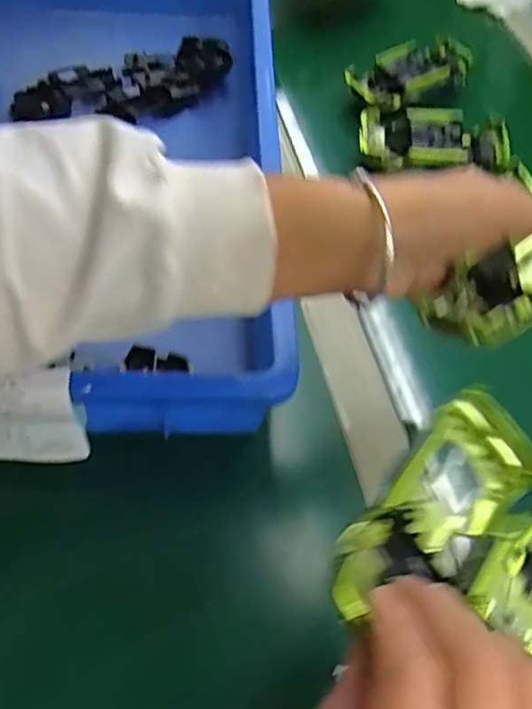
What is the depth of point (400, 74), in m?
0.594
